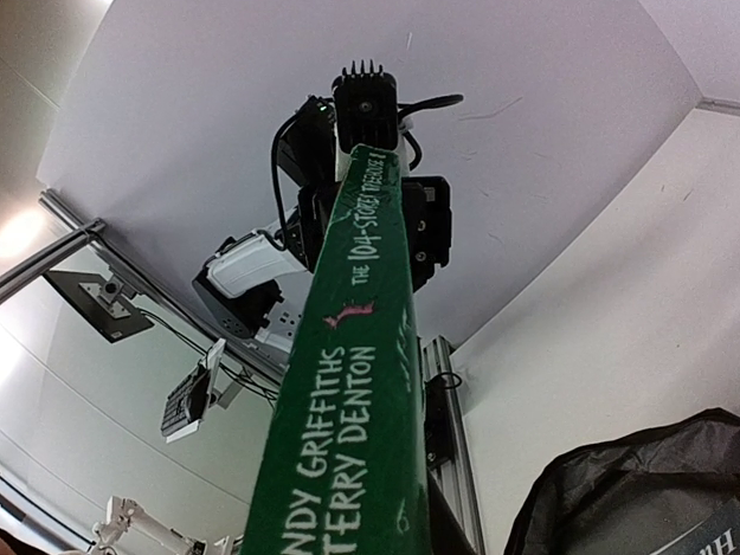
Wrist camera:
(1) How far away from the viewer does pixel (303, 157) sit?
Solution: 32 cm
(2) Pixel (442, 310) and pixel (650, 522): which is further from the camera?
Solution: pixel (442, 310)
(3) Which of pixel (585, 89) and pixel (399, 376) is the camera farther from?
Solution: pixel (585, 89)
